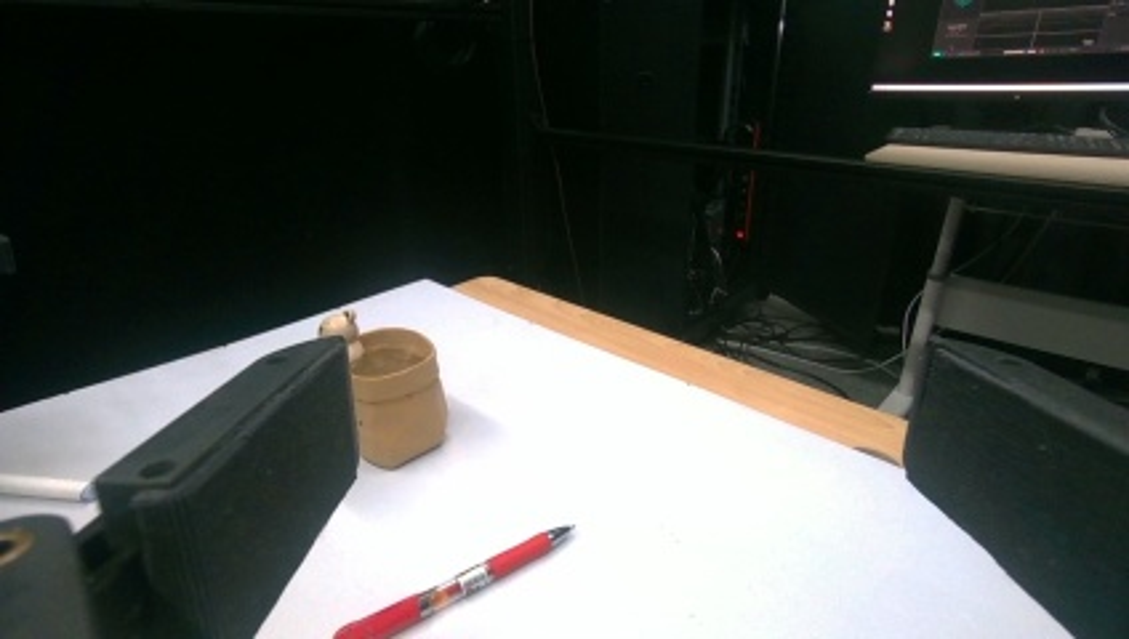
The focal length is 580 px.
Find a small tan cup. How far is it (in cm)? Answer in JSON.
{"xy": [398, 387], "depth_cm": 38.9}
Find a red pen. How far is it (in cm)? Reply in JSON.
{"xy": [414, 608], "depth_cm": 29.7}
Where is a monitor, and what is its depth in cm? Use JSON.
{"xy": [978, 46], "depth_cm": 128.7}
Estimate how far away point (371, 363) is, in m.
0.439
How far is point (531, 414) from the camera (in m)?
0.477
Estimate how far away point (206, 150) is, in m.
1.113
